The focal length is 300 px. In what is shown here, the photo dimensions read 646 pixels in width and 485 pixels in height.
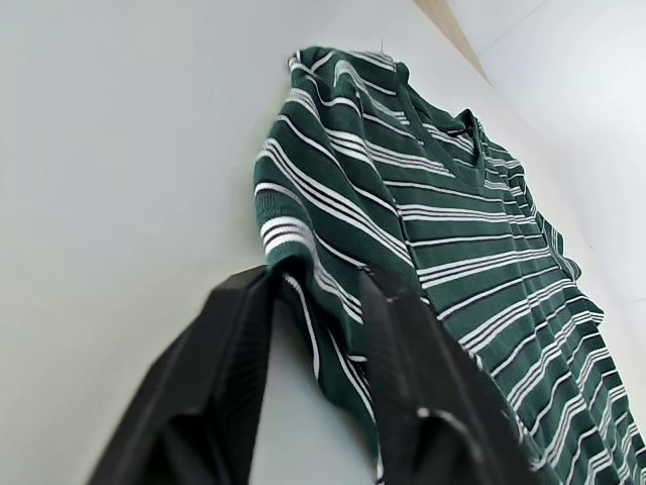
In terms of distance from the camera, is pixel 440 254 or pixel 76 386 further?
pixel 440 254

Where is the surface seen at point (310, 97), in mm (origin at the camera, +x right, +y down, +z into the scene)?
(-7, -79, 149)

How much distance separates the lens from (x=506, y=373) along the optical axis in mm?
195

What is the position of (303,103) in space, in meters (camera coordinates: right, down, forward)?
(-0.010, -0.072, 0.141)

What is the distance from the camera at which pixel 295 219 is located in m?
0.10

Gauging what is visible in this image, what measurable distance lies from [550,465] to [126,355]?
9.76 inches

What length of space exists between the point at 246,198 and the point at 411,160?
0.14 metres

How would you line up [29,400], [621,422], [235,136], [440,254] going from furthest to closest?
1. [621,422]
2. [440,254]
3. [235,136]
4. [29,400]

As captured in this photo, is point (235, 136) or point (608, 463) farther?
point (608, 463)

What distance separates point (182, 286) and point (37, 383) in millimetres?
38

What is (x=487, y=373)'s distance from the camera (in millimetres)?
61

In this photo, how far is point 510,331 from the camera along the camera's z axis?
0.22 m

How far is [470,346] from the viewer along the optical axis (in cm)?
18.3

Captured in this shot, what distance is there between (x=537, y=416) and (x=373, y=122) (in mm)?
220

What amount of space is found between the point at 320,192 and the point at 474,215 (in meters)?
0.18

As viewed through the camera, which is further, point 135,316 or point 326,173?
point 326,173

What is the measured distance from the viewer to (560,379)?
0.24 metres

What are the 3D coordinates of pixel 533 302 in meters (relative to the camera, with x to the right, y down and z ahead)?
(0.181, 0.038, 0.266)

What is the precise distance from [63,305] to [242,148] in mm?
82

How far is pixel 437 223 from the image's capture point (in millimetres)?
210

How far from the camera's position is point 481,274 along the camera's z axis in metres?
0.23

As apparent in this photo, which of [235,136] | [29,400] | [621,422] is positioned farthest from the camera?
[621,422]

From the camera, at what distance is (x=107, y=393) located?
3.02 inches
